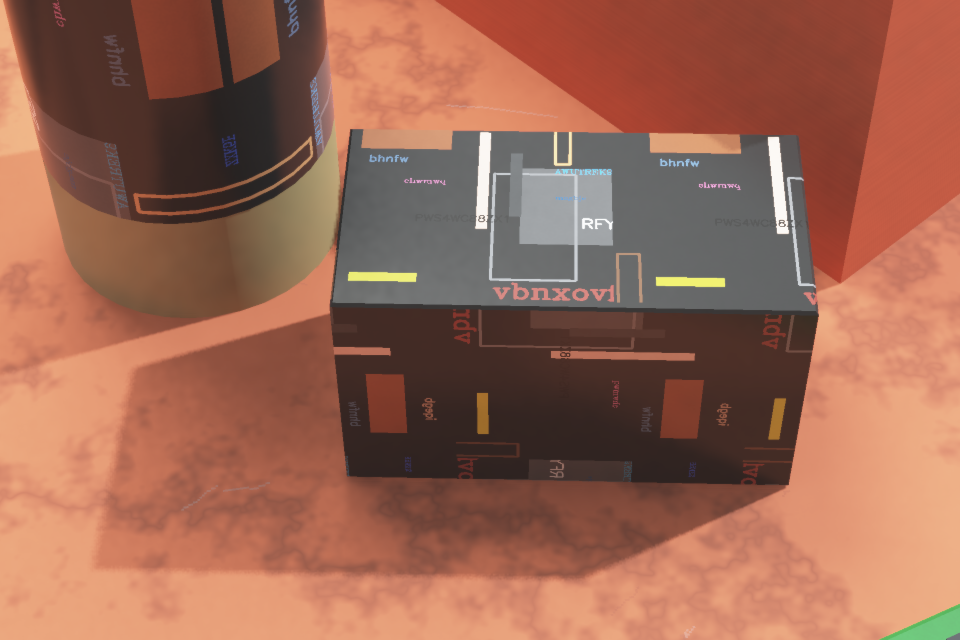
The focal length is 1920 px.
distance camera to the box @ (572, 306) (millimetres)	480
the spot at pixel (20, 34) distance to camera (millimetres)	517
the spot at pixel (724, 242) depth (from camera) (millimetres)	494
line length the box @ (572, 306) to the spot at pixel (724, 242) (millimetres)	45
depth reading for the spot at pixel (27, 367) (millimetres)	563
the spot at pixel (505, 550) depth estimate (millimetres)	517
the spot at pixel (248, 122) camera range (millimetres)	527
